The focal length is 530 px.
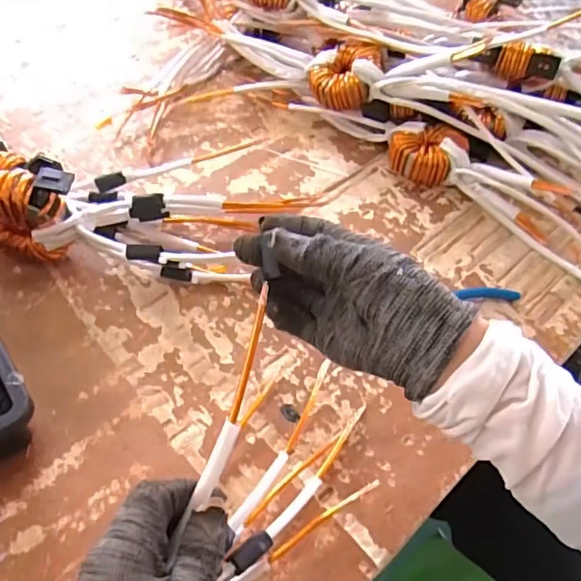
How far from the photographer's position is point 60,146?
0.654m

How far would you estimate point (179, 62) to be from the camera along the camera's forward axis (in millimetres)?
739

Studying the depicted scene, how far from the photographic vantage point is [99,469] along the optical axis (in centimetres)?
41.7

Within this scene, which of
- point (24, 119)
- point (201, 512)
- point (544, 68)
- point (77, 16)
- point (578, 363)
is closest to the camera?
point (201, 512)

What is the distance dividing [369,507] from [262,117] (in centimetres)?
51.0

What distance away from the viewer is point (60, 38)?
0.799 meters

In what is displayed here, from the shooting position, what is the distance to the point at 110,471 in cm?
41.6

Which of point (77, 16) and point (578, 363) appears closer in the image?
point (77, 16)

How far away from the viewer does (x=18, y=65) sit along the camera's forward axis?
2.493ft

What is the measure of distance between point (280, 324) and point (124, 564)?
0.163 meters

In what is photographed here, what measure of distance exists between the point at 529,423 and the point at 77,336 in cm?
38.8

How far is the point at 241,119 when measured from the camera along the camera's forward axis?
70.9 centimetres

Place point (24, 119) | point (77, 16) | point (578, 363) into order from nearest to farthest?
point (24, 119), point (77, 16), point (578, 363)

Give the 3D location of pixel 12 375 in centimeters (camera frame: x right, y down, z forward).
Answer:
(-20.6, 6.3, 39.4)

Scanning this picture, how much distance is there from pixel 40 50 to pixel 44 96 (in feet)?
0.381

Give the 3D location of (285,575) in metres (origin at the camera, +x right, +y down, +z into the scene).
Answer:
(-0.004, 0.202, 0.377)

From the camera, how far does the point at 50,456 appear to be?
419 millimetres

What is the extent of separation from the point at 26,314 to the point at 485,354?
1.377ft

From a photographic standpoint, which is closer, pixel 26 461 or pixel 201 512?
pixel 201 512

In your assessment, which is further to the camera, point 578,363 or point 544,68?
point 578,363

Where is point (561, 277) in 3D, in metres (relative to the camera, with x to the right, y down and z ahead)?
(0.288, -0.014, 0.566)

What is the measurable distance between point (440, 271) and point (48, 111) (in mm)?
540

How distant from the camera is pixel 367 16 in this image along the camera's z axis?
2.309ft
